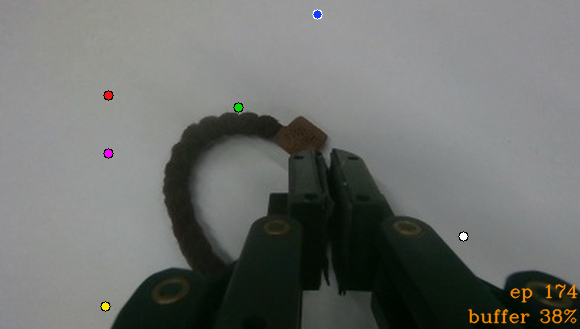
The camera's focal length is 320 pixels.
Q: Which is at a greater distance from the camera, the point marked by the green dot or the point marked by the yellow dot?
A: point marked by the green dot
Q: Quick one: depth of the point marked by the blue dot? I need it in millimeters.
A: 149
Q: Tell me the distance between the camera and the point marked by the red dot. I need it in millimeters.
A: 133
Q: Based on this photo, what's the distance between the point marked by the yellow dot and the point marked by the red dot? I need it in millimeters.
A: 81
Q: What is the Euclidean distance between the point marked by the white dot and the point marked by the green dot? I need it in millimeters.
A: 97
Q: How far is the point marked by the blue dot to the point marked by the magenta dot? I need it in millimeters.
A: 109
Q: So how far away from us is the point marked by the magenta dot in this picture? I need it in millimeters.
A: 123
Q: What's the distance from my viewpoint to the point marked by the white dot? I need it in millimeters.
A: 112
